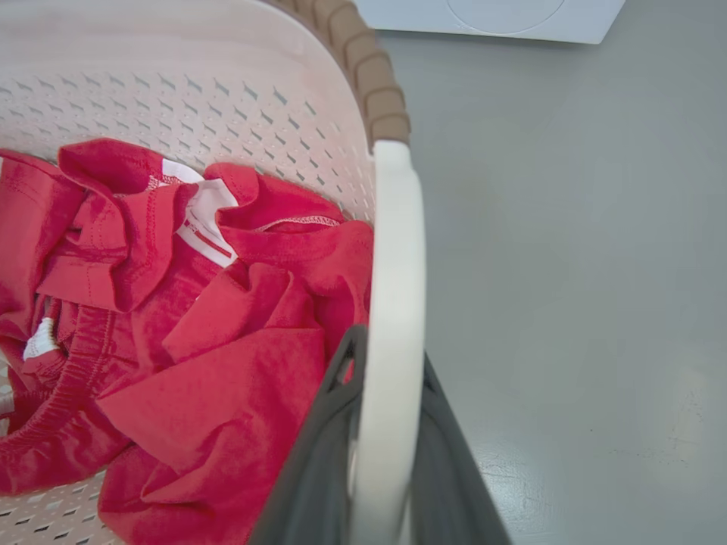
estimated 3D distance, pixel (629, 140) to pixel (619, 206) (inches): 1.5
pixel (104, 166) depth estimate (inches): 7.7
pixel (578, 68) camera distance (inches): 8.3
depth to pixel (581, 438) (inches): 7.0
pixel (619, 206) depth (inches): 7.7
pixel (27, 385) camera range (inches): 7.3
lens-to-pixel (55, 186) distance (inches): 7.3
